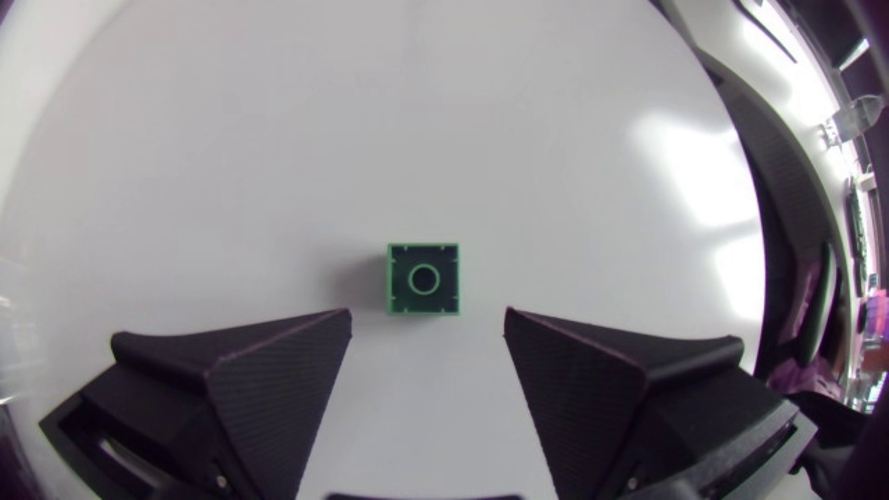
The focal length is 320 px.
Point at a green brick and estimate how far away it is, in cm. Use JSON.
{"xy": [421, 263], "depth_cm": 13.9}
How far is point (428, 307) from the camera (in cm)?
13.5
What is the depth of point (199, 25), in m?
0.186
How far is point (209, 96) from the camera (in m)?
0.172
